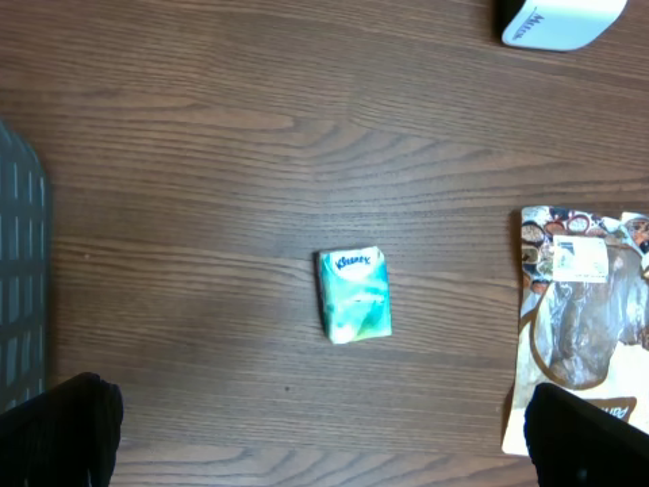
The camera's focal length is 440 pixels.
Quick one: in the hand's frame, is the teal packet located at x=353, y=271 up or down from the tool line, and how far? 10.5 cm down
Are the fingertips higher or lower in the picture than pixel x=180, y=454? Higher
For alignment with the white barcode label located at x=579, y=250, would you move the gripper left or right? Right
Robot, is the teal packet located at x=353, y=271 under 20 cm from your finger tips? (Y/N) N
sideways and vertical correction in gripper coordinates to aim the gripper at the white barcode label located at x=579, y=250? 24.5 cm to the right and 11.4 cm down
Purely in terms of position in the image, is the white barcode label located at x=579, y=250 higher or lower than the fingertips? Higher
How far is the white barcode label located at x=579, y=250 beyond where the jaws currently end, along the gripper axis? 29.7 cm
